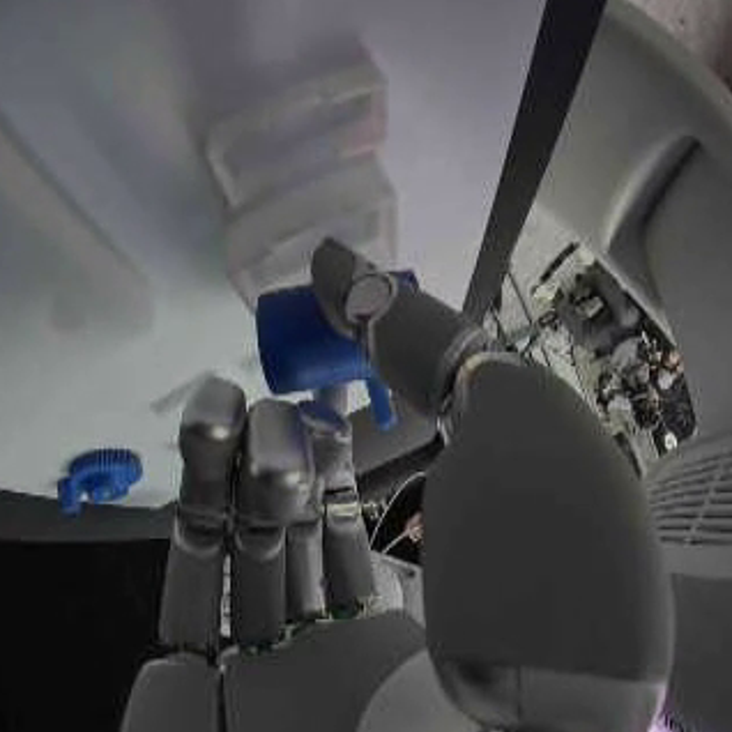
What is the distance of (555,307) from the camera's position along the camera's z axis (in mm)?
2158

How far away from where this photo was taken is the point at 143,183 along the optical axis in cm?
8.3

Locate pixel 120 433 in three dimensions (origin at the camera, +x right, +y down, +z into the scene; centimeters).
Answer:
(-17.4, 3.1, 17.7)

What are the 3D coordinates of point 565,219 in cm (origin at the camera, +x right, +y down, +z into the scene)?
(20.2, -13.0, 27.3)

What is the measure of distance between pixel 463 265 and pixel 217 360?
16.0 centimetres

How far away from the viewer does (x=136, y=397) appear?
159 millimetres

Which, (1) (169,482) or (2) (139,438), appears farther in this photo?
(1) (169,482)

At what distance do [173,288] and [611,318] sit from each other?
2.69 m

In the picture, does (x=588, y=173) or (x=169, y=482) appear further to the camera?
(x=169, y=482)

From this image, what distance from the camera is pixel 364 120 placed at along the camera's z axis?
0.10 metres

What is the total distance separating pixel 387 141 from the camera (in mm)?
110

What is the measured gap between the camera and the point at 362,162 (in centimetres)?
11.4

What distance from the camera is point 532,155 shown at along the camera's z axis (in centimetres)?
13.8

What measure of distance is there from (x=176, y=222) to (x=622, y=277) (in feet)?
1.22

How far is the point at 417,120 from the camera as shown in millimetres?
106

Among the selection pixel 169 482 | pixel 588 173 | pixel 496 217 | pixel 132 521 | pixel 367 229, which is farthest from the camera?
pixel 132 521

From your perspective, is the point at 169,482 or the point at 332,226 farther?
the point at 169,482

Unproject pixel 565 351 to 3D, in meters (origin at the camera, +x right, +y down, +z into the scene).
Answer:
(1.933, -0.181, 2.650)

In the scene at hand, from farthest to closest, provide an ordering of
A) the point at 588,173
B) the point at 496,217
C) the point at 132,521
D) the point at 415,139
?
1. the point at 132,521
2. the point at 588,173
3. the point at 496,217
4. the point at 415,139

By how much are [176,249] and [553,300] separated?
2.61m

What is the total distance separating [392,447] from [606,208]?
0.48 meters

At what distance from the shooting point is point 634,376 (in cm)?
200.3

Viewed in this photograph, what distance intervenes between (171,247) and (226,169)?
0.04m
